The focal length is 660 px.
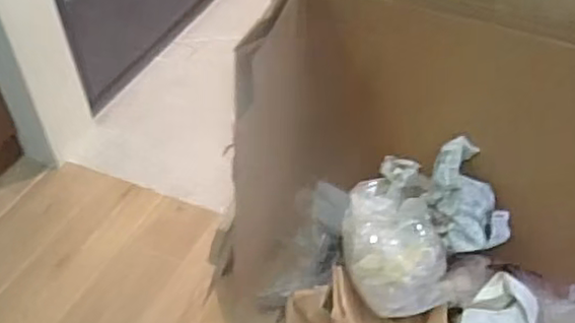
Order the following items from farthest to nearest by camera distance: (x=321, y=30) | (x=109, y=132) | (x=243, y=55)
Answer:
(x=109, y=132), (x=321, y=30), (x=243, y=55)

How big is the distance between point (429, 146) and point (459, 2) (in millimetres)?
292

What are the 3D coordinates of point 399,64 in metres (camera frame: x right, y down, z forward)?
(0.210, -0.183, 1.262)

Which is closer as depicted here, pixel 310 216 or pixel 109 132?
pixel 310 216

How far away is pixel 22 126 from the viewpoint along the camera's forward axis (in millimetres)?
2083

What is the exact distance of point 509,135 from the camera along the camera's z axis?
1253mm

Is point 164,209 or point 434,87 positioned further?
point 164,209

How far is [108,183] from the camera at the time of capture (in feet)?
6.804

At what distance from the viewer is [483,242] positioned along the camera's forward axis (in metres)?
1.088

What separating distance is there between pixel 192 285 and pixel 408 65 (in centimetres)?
85.3

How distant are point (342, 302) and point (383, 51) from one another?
0.470 meters

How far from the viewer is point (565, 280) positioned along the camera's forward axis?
1.266 m

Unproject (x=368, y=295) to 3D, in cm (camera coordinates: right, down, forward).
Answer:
(14.2, 23.3, 115.2)

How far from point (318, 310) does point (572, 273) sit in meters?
0.492

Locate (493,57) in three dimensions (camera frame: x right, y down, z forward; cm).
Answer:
(36.6, -18.4, 119.2)

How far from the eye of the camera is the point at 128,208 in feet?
6.568

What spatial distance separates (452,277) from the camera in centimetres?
115.4

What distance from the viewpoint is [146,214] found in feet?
6.521

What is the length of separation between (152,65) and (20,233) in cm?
85.2

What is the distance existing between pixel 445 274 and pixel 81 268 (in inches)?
44.00

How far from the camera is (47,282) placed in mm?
1821

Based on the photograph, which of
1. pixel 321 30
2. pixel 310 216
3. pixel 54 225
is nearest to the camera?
pixel 321 30
